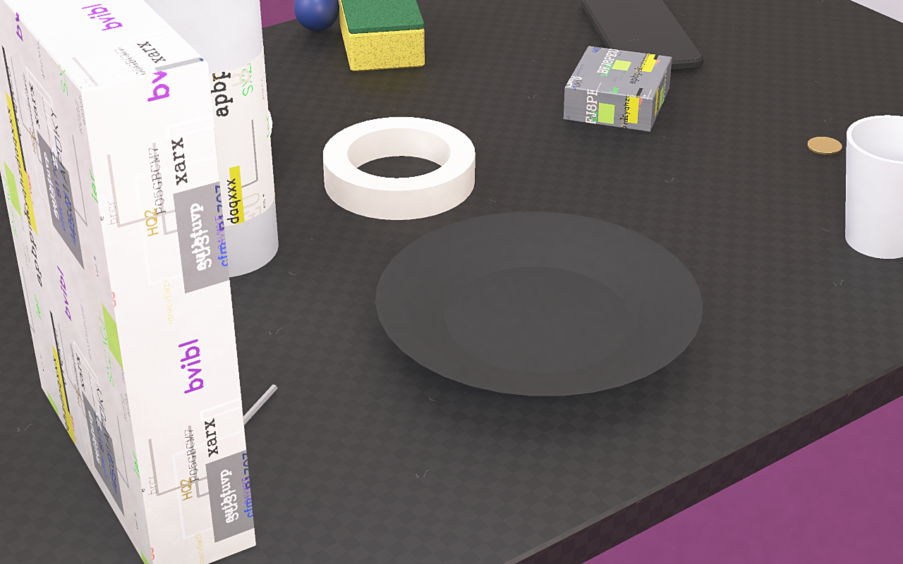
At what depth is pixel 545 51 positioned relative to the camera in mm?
1307

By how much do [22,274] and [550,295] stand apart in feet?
1.095

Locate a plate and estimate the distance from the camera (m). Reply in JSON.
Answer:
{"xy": [539, 303], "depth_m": 0.982}

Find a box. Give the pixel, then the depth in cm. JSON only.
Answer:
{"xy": [617, 88], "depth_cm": 118.3}

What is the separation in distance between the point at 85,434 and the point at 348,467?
0.146 m

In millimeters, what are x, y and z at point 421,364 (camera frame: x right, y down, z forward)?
(-18, 49, 899)

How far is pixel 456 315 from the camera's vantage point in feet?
3.184

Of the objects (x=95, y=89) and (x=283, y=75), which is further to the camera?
(x=283, y=75)

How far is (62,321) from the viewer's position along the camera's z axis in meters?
0.797

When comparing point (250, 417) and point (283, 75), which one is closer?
point (250, 417)

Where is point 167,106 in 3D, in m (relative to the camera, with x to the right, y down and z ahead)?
(-0.121, -0.075, 0.646)

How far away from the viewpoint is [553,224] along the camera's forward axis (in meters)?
1.037

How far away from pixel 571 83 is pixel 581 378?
0.358 m

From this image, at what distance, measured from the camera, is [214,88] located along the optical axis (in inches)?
36.92

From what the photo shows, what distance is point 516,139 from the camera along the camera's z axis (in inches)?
46.23

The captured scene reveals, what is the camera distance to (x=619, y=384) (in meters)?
0.883

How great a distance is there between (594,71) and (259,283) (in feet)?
1.166

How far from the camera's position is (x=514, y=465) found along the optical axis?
2.805ft

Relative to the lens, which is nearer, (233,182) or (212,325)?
(212,325)
